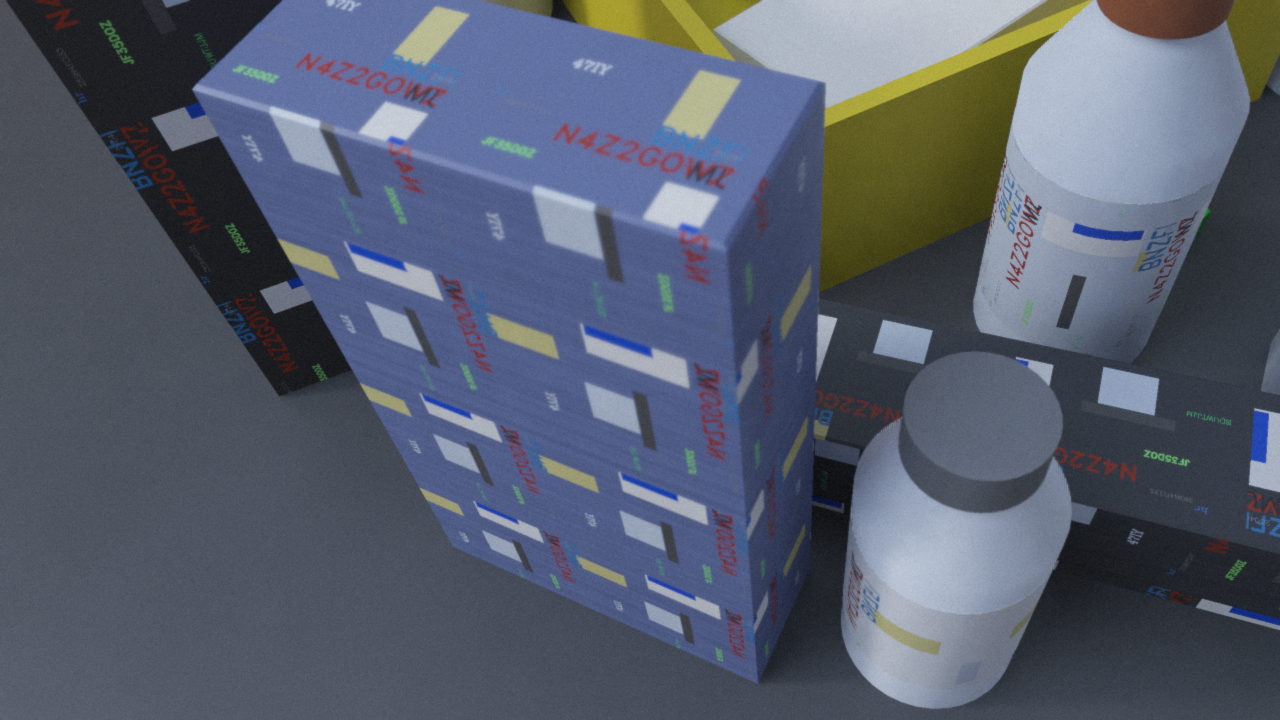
[request] The box at pixel x=561, y=290 or the bottle at pixel x=954, y=530: which one is nearer the camera?
[reply] The box is closest.
[request] Which lies at a shorter distance from the camera: the spot at pixel x=862, y=121 or the spot at pixel x=472, y=122?
[reply] It's the spot at pixel x=472, y=122.
[request] Can you see whether the spot at pixel x=1073, y=49 or the spot at pixel x=983, y=270 is farther from the camera?
[reply] Looks like the spot at pixel x=983, y=270.
[request] Give the depth of the spot at pixel x=1200, y=351 relative to the camera.
[reply] Its depth is about 33.9 cm.
